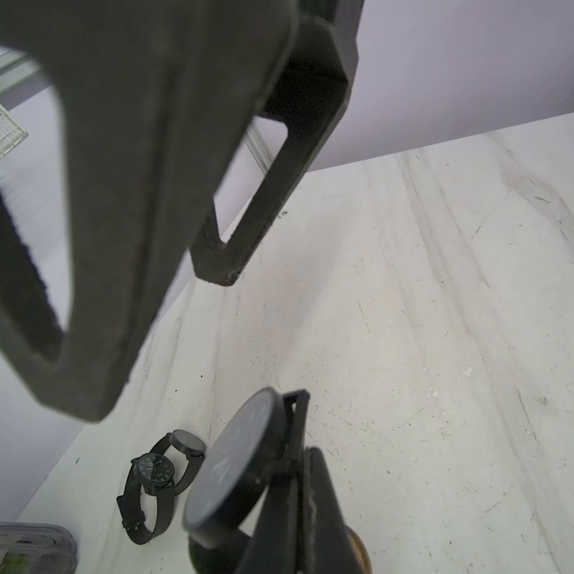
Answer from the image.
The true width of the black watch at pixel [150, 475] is 53 mm.
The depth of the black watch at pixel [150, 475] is 328 mm.
